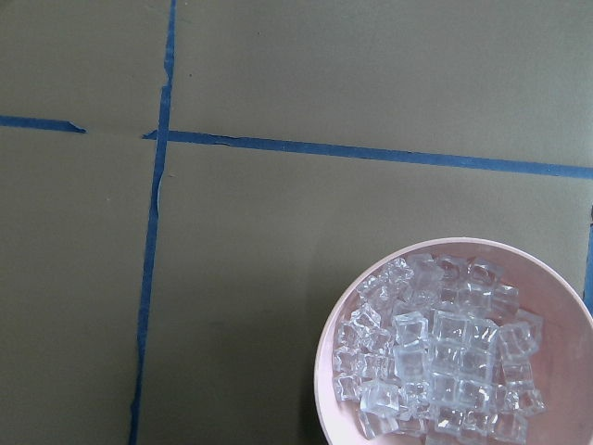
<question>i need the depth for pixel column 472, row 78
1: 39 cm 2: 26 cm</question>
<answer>1</answer>
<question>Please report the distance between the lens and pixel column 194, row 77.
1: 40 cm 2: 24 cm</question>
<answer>1</answer>
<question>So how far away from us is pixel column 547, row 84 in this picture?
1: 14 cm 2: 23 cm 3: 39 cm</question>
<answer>3</answer>
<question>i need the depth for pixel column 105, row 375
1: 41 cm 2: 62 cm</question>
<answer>1</answer>
